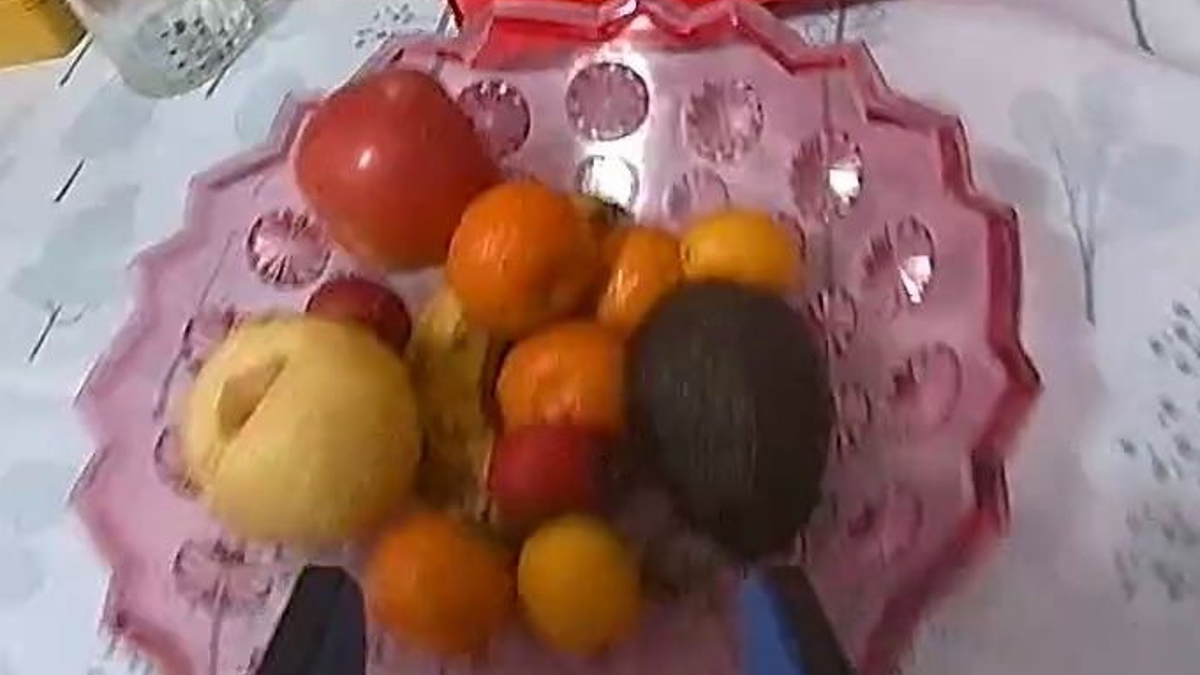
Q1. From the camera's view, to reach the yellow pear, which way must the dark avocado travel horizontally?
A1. left

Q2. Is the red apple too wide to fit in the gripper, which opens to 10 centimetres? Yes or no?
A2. no

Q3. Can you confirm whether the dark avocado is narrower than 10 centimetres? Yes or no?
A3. yes

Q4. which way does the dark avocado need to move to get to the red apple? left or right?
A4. left

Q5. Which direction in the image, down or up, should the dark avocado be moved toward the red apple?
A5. up

